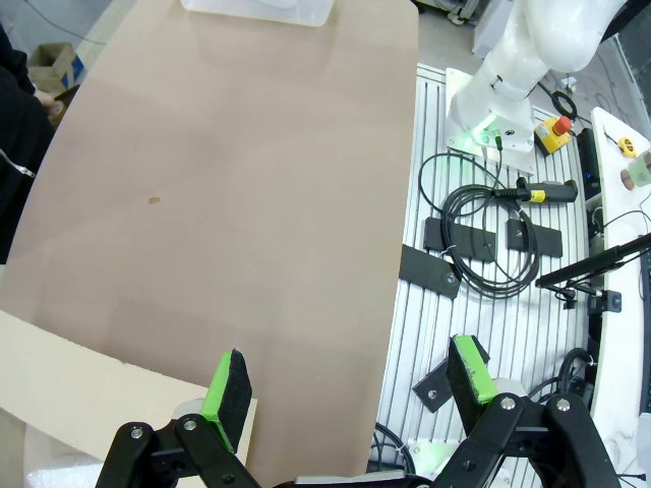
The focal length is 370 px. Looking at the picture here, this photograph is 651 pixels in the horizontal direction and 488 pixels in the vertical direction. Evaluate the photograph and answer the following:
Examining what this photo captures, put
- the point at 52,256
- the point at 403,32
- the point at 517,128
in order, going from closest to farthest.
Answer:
the point at 52,256 < the point at 403,32 < the point at 517,128

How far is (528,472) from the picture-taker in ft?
1.858

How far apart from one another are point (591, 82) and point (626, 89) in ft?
1.797

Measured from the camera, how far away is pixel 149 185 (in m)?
0.490

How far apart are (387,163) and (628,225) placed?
0.664m

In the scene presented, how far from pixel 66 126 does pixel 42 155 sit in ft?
0.303

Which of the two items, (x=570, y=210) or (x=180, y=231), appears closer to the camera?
(x=180, y=231)

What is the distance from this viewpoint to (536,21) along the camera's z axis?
432mm

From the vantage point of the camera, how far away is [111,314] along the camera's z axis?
1.430 feet

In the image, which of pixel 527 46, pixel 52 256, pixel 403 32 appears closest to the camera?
pixel 52 256

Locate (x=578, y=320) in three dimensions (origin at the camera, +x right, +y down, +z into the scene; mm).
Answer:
(568, 164, 680)

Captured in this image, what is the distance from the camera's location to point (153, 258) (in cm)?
46.4

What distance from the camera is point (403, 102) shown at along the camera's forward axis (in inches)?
23.00

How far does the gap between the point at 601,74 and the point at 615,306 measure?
8.583ft

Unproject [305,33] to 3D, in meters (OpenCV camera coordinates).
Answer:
(-0.036, -0.397, 0.602)

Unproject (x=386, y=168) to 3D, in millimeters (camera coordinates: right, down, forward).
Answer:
(92, -120, 544)

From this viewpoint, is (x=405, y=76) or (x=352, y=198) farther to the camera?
(x=405, y=76)

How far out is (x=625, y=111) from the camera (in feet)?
6.590

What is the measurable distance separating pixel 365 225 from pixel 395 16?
47.2 cm

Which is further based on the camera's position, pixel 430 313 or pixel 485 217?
pixel 485 217

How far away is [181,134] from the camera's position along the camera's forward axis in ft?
1.696

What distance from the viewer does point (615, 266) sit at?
43.9 cm

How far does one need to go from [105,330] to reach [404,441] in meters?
0.511
